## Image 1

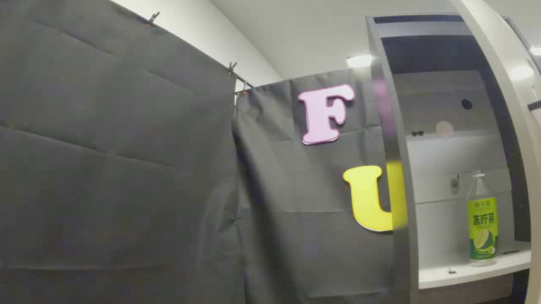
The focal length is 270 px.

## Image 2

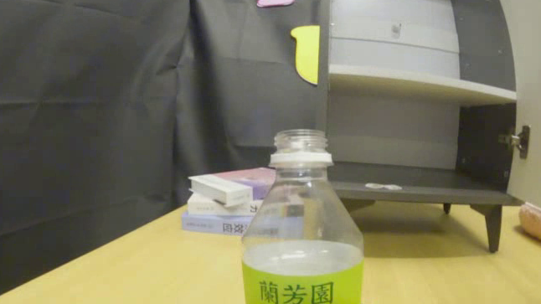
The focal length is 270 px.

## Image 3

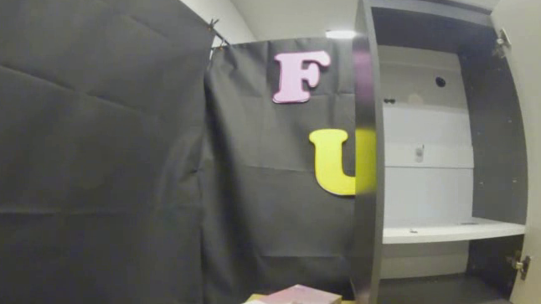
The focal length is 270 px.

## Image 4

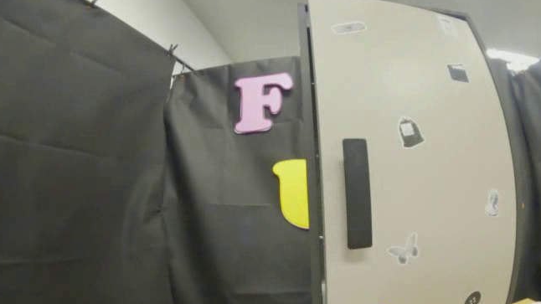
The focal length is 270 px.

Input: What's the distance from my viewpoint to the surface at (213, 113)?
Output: ~49.0 inches
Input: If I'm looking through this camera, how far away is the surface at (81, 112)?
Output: ~28.9 inches
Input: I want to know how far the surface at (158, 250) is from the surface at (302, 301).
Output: ~24.0 inches
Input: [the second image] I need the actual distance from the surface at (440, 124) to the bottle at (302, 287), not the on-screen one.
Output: ~24.4 inches
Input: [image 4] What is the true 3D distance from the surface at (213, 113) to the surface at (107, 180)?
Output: ~24.3 inches
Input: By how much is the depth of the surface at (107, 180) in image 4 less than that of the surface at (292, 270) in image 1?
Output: 6.3 inches
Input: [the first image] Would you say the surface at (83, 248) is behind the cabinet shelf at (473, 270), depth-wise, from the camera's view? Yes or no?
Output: yes
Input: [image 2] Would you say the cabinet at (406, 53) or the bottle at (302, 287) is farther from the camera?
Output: the cabinet
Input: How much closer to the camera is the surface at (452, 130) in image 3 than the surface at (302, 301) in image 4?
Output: 7.0 inches
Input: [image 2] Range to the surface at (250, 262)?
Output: ~4.3 inches
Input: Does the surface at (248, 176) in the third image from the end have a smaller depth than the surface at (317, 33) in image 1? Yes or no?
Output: yes
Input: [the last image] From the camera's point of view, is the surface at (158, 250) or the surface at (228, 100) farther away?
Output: the surface at (228, 100)
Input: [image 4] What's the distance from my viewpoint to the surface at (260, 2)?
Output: ~86.0 inches
